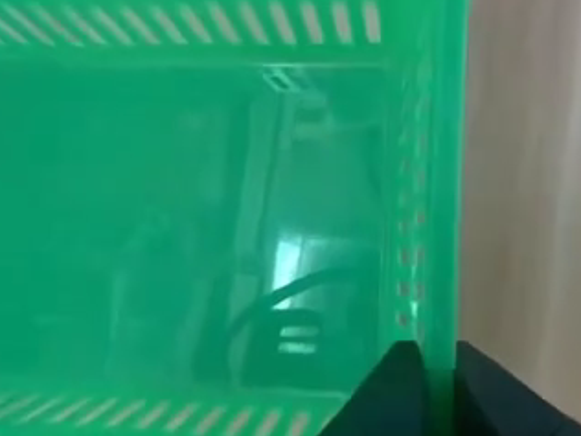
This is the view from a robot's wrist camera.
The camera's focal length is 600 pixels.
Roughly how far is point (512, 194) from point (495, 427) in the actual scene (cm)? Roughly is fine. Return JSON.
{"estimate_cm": 9}
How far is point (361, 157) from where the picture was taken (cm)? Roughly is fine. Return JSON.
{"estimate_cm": 15}
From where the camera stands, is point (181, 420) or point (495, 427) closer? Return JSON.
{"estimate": "point (495, 427)"}
